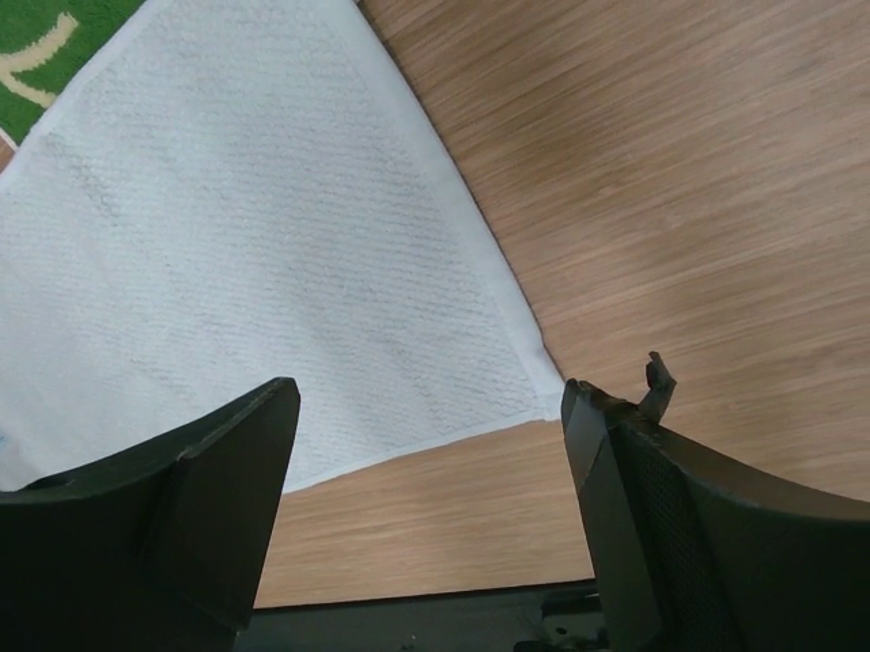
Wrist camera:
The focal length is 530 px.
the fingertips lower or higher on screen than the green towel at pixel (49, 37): Lower
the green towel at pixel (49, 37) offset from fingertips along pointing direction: 15.9 centimeters
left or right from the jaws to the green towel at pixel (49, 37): Left
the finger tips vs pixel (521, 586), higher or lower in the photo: Higher
